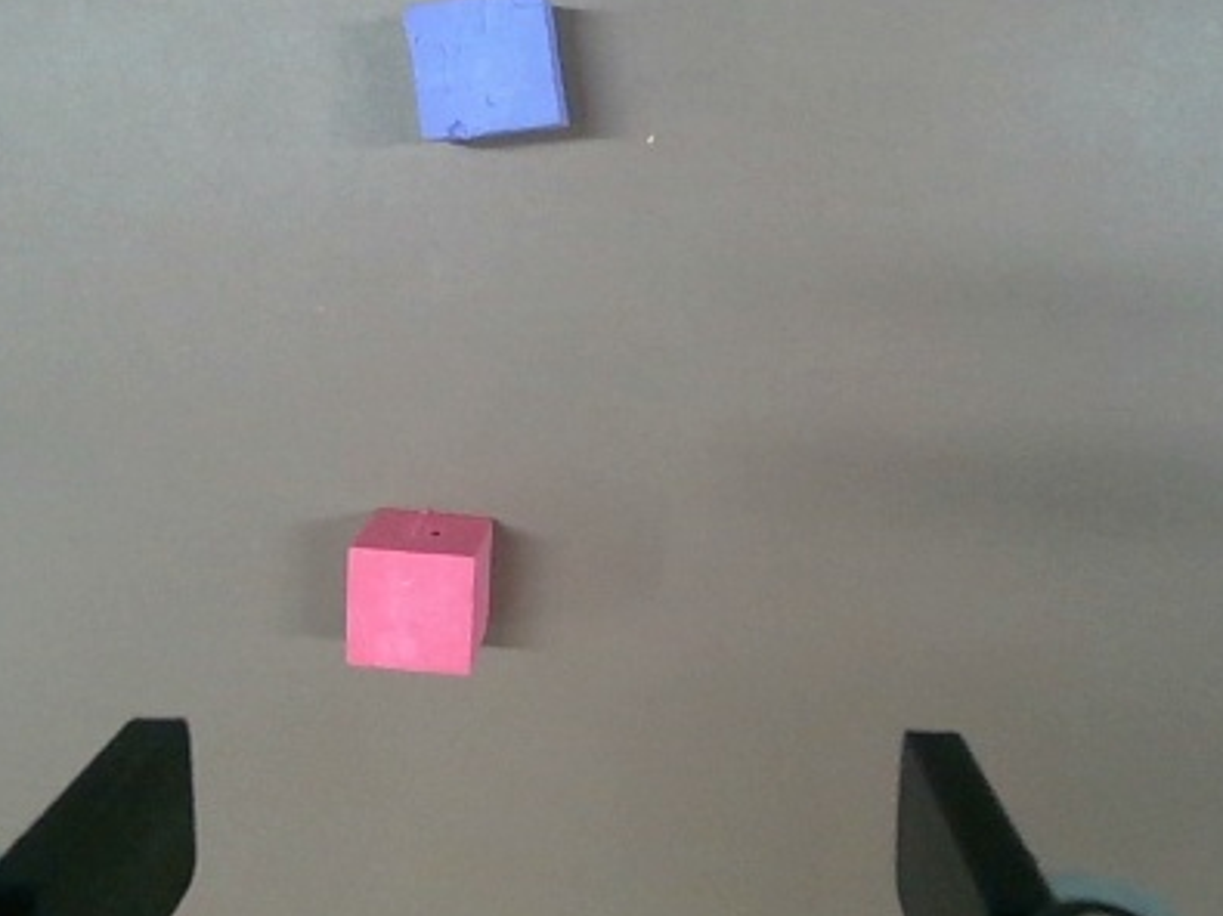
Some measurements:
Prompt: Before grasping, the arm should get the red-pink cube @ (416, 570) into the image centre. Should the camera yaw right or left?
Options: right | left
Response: left

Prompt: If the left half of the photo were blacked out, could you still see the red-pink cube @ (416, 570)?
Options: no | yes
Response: no

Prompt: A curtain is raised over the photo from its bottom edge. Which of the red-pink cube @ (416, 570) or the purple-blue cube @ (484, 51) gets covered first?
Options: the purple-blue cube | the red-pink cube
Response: the red-pink cube

